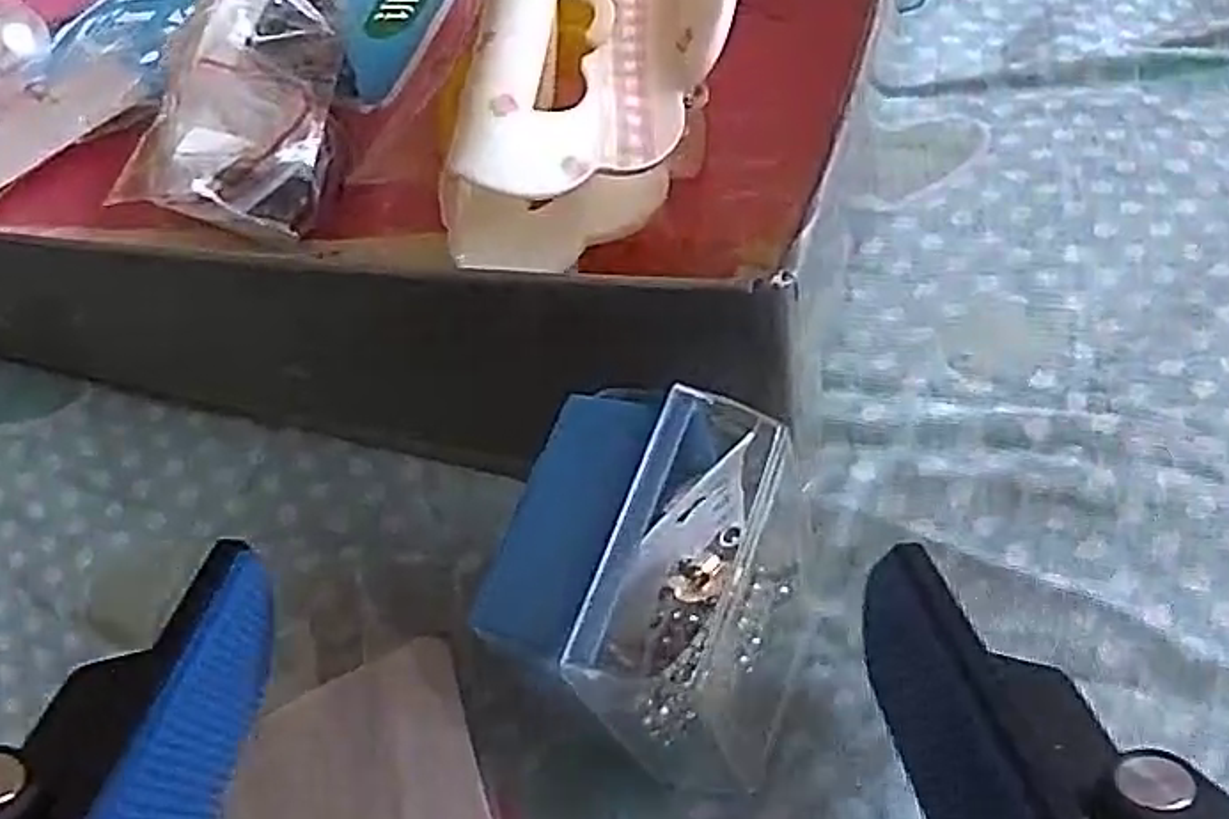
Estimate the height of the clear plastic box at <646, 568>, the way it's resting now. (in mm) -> 37 millimetres
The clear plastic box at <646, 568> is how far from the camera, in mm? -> 101 millimetres
